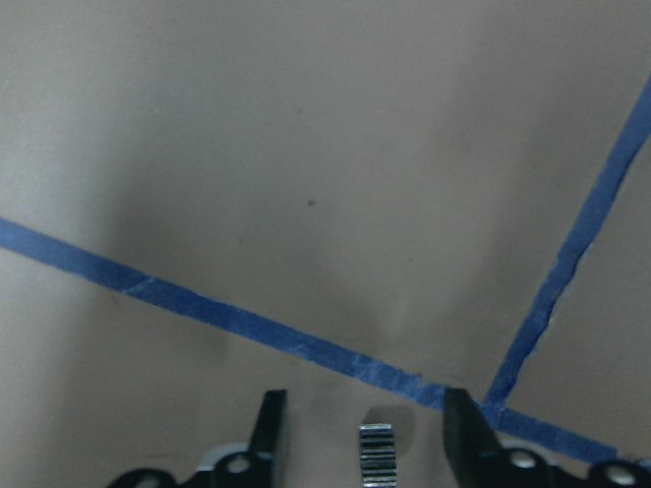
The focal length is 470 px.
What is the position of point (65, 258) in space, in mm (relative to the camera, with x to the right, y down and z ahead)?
(-94, 5, 168)

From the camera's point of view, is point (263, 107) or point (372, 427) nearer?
point (263, 107)

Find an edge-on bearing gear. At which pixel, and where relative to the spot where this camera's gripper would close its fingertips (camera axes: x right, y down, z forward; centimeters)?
[376, 455], offset (0.6, 2.3, 2.0)

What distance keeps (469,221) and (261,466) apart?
10.6 cm

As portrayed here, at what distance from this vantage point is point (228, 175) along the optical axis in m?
0.16

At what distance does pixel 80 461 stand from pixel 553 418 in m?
0.18

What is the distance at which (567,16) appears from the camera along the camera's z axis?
0.15 meters

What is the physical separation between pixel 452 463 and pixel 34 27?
194 mm

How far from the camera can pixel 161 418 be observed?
0.18 meters

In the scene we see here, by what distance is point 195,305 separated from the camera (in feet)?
0.56

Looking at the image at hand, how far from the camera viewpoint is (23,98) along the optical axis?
0.16 metres

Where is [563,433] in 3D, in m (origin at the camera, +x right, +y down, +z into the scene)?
(0.091, 0.073, 0.183)

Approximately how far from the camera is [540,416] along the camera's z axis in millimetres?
181

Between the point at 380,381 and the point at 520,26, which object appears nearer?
the point at 520,26

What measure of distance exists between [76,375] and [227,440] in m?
0.06

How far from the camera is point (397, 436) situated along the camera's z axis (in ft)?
0.60

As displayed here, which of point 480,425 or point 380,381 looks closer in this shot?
point 480,425

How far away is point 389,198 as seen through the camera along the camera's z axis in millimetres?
166
